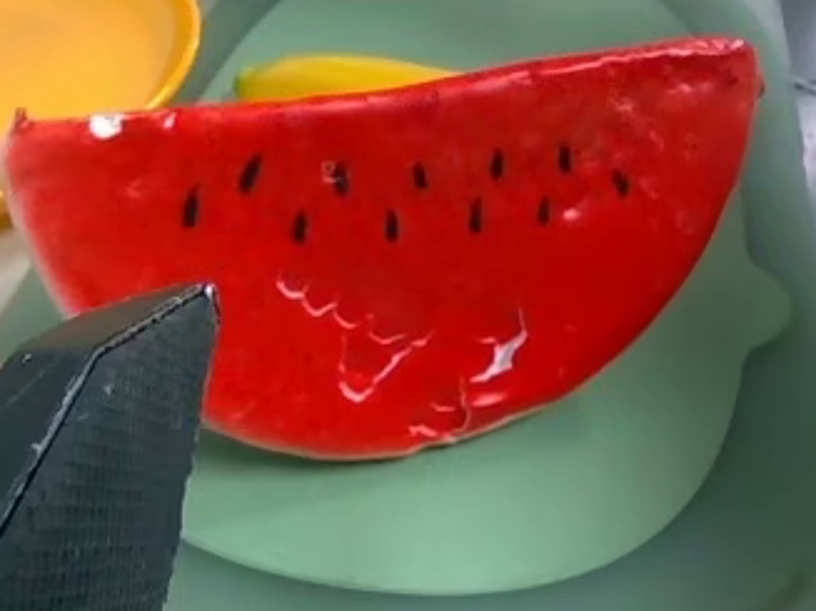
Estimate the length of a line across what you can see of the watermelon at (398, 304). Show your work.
Physical size ≈ 7.6 cm
Endpoints: (374, 92), (415, 449)
Size in pixels = √((415 − 374)² + (449 − 92)²) = 359 px
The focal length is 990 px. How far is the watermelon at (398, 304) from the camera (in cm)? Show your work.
Depth = focal length × physical size / size in pixels = 990 × 7.6 / 359 = 21.0 cm
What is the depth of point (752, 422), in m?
0.23
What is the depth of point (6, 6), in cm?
35.1
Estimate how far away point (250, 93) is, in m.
0.29
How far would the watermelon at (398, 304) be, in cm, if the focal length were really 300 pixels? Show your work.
Depth = focal length × physical size / size in pixels = 300 × 7.6 / 359 = 6.4 cm
